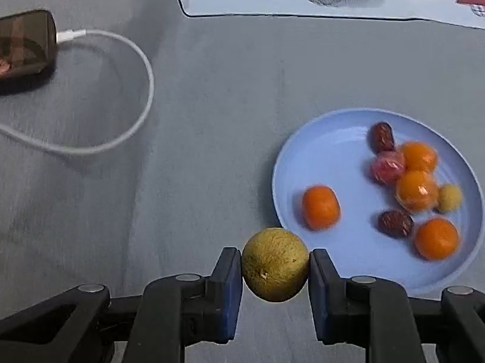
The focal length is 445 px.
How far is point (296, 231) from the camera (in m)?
0.367
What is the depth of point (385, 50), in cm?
53.5
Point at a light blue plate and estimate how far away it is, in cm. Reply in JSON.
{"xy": [314, 135], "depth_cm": 42.4}
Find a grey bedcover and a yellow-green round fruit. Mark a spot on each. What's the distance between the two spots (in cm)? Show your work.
Grey bedcover: at (52, 184), depth ≈ 24.9 cm
Yellow-green round fruit: at (276, 264), depth ≈ 13.4 cm
Gap across the image ≈ 14.0 cm
Depth gap = 24.9 - 13.4 = 11.5 cm
Total distance = √(gap across the image² + depth gap²) = √(14.0² + 11.5²) = 18.1 cm
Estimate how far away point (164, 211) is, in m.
0.382
